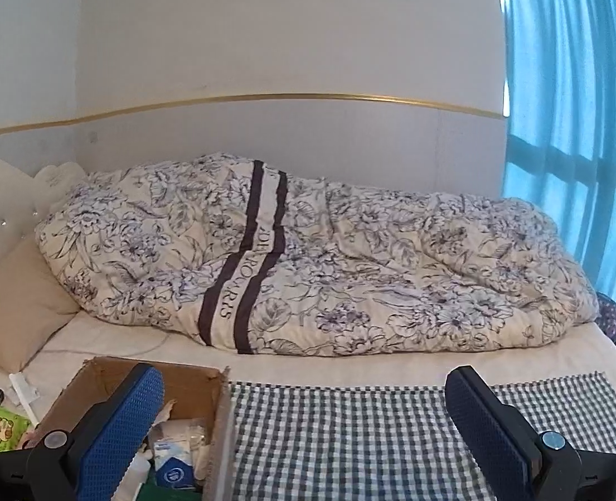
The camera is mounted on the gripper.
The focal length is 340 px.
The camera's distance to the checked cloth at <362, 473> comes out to 41.8 cm.
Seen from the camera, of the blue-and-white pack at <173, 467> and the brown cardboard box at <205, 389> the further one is the brown cardboard box.
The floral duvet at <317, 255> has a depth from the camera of 98.4 cm.
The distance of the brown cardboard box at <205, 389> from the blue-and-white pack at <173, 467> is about 12.4 cm.
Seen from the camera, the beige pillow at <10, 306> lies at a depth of 63.3 cm.
